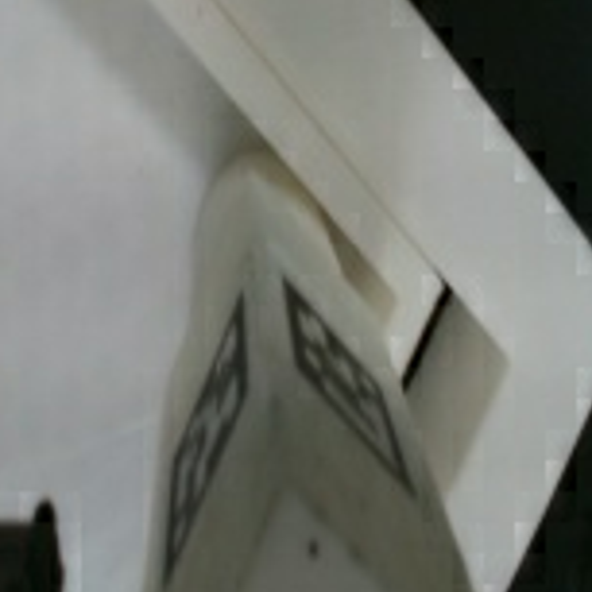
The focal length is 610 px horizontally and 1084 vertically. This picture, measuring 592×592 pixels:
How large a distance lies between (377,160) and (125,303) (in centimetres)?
6.7

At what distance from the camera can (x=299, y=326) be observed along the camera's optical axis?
0.087 meters

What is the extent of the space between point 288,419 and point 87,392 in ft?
0.333

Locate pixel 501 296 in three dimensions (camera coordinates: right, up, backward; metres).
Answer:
(0.043, 0.000, -0.129)

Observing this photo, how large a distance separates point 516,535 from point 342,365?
0.068m

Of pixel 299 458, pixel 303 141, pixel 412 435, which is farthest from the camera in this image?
pixel 303 141

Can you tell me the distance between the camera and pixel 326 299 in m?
0.107

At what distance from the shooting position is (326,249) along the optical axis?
0.126 m

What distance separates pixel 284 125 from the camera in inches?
4.64

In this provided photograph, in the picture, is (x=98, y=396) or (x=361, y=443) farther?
(x=98, y=396)

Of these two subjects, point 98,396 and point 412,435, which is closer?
point 412,435

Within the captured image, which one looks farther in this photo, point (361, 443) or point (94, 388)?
point (94, 388)

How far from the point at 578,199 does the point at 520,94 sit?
0.91 inches

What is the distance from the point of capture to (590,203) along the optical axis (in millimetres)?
160

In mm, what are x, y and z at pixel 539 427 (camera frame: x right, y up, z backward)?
(53, -16, -136)

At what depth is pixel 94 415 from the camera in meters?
0.154

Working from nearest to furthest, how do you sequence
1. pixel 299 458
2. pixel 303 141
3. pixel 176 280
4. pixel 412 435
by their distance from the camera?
pixel 299 458, pixel 412 435, pixel 303 141, pixel 176 280

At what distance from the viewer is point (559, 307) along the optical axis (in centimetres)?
13.1

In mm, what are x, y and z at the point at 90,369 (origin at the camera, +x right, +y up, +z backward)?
(-51, -10, -152)

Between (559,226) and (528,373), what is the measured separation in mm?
19

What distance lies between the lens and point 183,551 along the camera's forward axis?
7.7cm

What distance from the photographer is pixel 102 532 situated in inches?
6.33

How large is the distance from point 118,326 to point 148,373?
10mm
